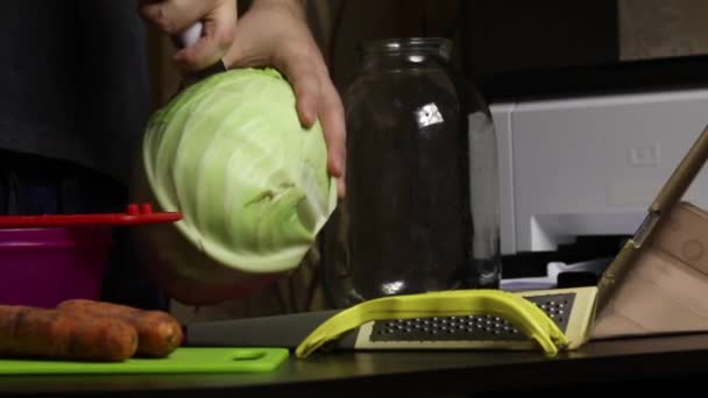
**Question:** How distant is the yellow grater handle near (x=443, y=307) from the empty glass jar near (x=413, y=179)?
[A] 1.17 m
[B] 0.74 m
**Answer:** [B] 0.74 m

**Question:** Tell me the distance from the camera to the cabbage head.
[A] 0.69 m
[B] 2.07 m
[C] 1.43 m
[D] 0.99 m
**Answer:** [C] 1.43 m

**Question:** How far off is the empty glass jar near (x=413, y=179) from whoever took this picture?
[A] 1.99 m
[B] 1.01 m
[C] 3.92 m
**Answer:** [A] 1.99 m

**Question:** Give the depth of the metal grater near (x=410, y=328) relative to the camera.
[A] 2.50 m
[B] 1.28 m
[C] 4.90 m
[D] 0.65 m
**Answer:** [B] 1.28 m

